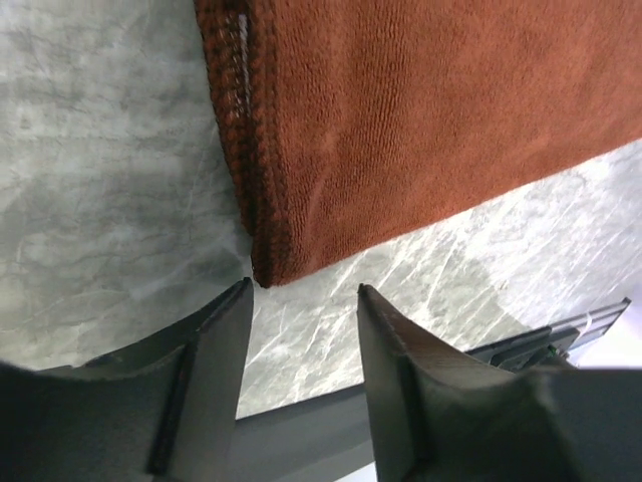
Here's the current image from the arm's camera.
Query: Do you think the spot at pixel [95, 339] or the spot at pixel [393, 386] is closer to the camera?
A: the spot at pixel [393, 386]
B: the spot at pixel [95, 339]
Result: A
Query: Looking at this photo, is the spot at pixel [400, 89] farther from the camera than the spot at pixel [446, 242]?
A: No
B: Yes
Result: A
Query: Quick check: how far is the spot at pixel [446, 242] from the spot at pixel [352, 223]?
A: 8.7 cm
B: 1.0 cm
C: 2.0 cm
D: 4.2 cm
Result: A
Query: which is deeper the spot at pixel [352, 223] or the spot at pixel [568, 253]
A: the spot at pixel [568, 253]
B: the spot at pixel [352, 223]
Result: A
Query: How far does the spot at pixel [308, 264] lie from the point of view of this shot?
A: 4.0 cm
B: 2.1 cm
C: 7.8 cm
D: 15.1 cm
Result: D
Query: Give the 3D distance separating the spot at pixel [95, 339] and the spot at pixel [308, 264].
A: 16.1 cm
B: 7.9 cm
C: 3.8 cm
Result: B
